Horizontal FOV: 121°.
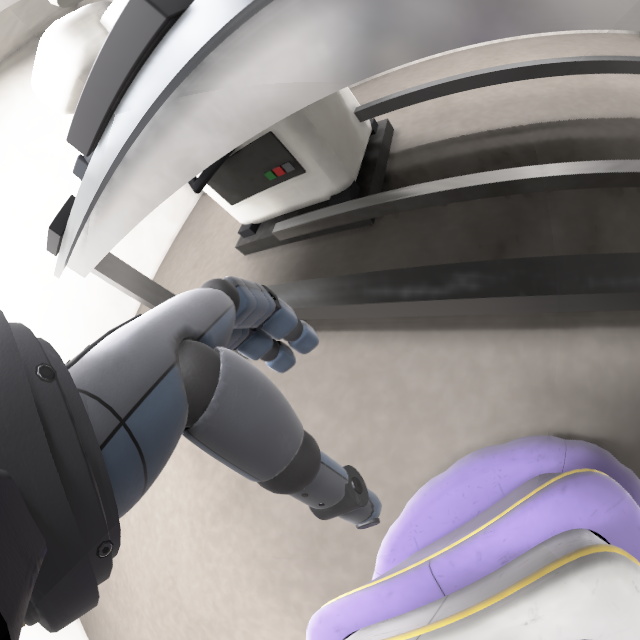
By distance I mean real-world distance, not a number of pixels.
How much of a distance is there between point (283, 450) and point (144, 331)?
0.154ft

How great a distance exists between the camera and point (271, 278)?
1.36 m

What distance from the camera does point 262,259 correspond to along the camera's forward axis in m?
1.49

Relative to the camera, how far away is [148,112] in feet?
0.44

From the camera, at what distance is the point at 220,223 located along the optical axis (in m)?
2.14

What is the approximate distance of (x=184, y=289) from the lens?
1.95m

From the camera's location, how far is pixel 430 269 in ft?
1.82

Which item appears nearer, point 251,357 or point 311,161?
point 251,357

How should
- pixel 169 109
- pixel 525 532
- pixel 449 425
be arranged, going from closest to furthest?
1. pixel 525 532
2. pixel 169 109
3. pixel 449 425

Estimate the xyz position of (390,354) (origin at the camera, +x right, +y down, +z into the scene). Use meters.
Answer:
(0.200, 0.098, 0.841)

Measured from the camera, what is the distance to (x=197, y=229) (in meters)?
2.44

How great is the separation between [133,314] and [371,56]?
9.564 feet

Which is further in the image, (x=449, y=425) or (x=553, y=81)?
(x=553, y=81)

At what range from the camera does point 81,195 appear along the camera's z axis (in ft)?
0.71

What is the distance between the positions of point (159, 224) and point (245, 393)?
317.9 cm

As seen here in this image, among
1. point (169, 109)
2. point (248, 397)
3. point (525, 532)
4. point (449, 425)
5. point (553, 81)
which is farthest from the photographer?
point (553, 81)

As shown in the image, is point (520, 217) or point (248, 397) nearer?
point (248, 397)

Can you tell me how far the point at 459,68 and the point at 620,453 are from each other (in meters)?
2.28

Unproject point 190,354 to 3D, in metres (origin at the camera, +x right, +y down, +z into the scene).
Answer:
(-0.031, 0.008, 0.068)

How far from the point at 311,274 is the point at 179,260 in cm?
163.4

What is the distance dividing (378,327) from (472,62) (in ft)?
6.77

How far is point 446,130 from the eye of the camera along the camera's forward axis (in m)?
1.16

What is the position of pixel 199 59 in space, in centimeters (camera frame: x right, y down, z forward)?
(-6.6, -14.3, 11.4)
